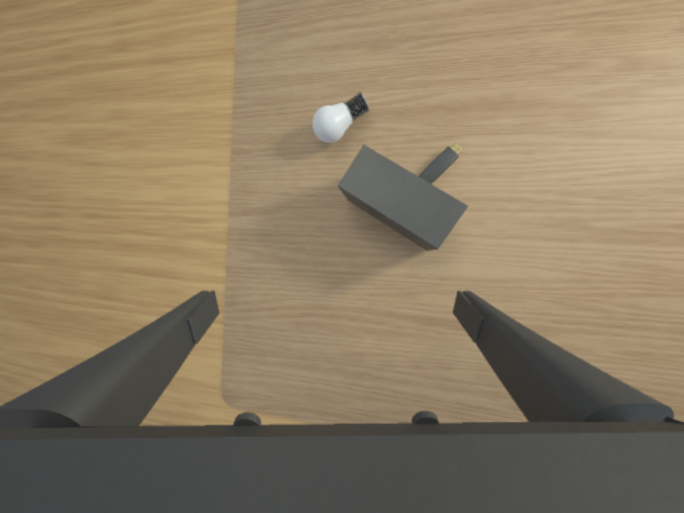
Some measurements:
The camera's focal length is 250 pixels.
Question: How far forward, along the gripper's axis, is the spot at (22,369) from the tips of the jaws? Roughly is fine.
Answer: I'd say 133 mm.

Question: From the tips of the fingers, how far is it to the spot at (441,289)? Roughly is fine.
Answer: Close to 133 mm.

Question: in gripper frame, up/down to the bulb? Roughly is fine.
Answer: About 89 mm up.

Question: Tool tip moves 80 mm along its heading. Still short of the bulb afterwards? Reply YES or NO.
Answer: YES

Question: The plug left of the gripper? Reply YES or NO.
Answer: NO

